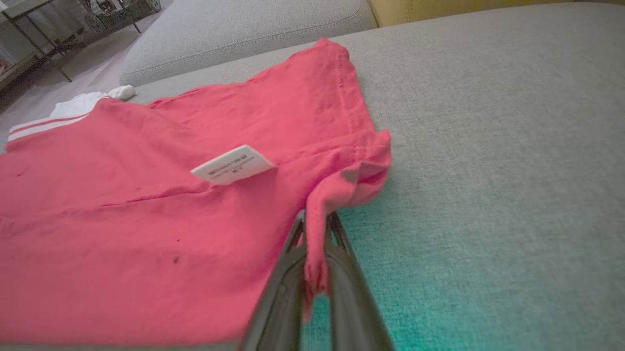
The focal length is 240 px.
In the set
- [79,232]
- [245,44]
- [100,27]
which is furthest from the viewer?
[100,27]

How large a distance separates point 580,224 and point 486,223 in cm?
4.1

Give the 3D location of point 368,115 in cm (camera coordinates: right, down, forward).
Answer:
(3.8, -4.1, 16.5)

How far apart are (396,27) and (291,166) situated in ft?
0.77

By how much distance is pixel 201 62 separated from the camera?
17.74 inches

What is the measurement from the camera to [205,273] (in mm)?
115

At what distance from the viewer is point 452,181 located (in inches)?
5.19

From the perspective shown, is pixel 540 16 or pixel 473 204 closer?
pixel 473 204

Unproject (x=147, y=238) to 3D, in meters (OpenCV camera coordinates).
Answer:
(-0.092, 0.035, 0.134)

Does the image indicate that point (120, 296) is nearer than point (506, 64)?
Yes

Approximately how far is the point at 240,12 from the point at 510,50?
45.4 centimetres

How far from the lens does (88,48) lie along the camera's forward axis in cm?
190.3

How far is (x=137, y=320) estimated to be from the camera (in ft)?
0.36

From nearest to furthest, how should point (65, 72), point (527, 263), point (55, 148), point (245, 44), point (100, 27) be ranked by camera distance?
point (527, 263), point (55, 148), point (245, 44), point (65, 72), point (100, 27)

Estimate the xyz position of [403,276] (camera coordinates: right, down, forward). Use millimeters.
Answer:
(41, 46, 109)

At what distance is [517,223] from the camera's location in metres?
0.11

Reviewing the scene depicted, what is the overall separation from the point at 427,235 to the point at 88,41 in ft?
9.18

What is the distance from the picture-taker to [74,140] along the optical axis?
0.21m

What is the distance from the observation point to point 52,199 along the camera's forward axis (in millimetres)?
173

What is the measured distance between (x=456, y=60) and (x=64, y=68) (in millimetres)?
2606

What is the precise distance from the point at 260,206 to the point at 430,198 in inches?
3.51

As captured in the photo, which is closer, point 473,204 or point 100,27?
point 473,204

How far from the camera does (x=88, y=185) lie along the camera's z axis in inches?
6.86
